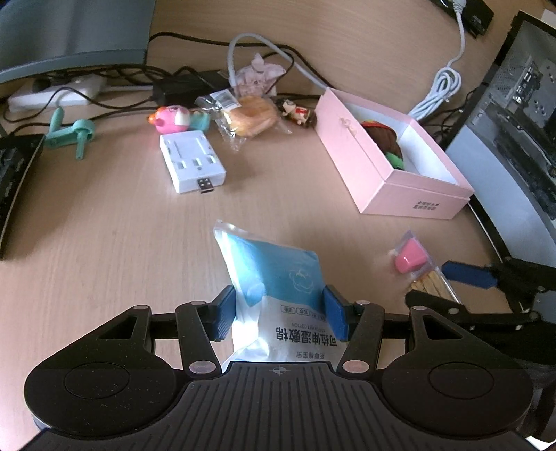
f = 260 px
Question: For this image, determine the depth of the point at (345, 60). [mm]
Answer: 359 mm

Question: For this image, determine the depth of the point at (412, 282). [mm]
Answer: 244 mm

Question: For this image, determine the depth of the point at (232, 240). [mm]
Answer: 146 mm

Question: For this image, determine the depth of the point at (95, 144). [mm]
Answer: 228 mm

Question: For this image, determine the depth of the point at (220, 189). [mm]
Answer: 243 mm

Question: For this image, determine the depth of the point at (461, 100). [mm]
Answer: 411 mm

